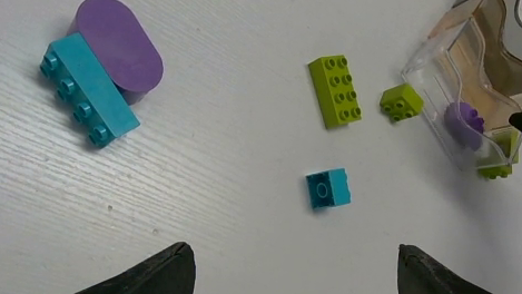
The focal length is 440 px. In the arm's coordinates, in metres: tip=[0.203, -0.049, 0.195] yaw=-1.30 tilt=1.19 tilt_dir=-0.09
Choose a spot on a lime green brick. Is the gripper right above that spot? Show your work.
Lime green brick: at (332, 77)
Where the gripper would land: (120, 265)
Offset right in the image ≈ 0.164 m
Offset up in the image ≈ 0.172 m
Image right, in the arm's axes = (cos(yaw), sin(yaw)) = (cos(-1.30), sin(-1.30)) = (0.267, -0.964)
Image up, in the arm's axes = (-sin(yaw), cos(yaw)) = (0.964, 0.267)
Move = offset right × image right + offset up × image up = 0.164 × (0.267, -0.964) + 0.172 × (0.964, 0.267) = (0.210, -0.112) m
Target = tip + move = (0.203, -0.049) + (0.210, -0.112) = (0.413, -0.161) m
Distance to move = √(0.210² + (-0.112)²) = 0.238 m
Lined up (within 0.02 m)? 0.238 ≥ 0.02, so no
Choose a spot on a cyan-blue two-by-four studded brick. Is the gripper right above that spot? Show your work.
Cyan-blue two-by-four studded brick: at (75, 69)
Where the gripper would land: (120, 265)
Offset right in the image ≈ -0.044 m
Offset up in the image ≈ 0.113 m
Image right, in the arm's axes = (cos(yaw), sin(yaw)) = (cos(-1.30), sin(-1.30)) = (0.267, -0.964)
Image up, in the arm's axes = (-sin(yaw), cos(yaw)) = (0.964, 0.267)
Move = offset right × image right + offset up × image up = -0.044 × (0.267, -0.964) + 0.113 × (0.964, 0.267) = (0.097, 0.073) m
Target = tip + move = (0.203, -0.049) + (0.097, 0.073) = (0.300, 0.024) m
Distance to move = √(0.097² + 0.073²) = 0.121 m
Lined up (within 0.02 m)? 0.121 ≥ 0.02, so no
